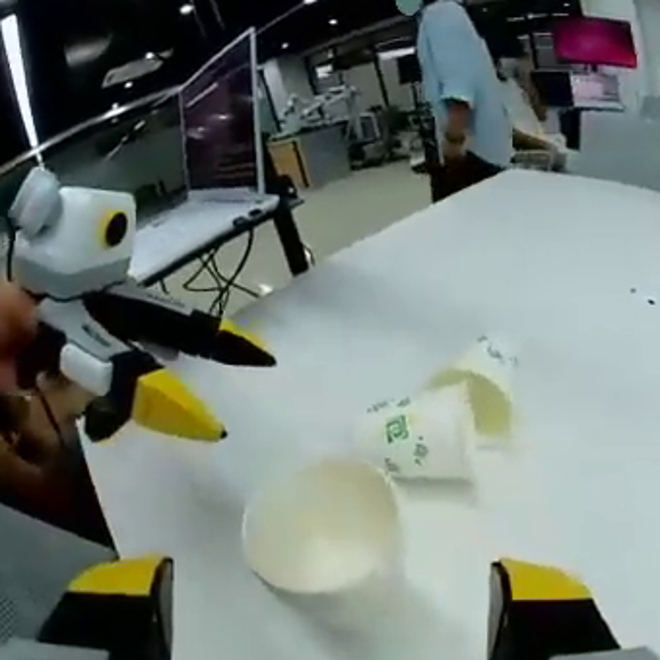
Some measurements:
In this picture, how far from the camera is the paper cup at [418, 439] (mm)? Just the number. 266
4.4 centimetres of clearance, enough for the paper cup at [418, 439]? No.
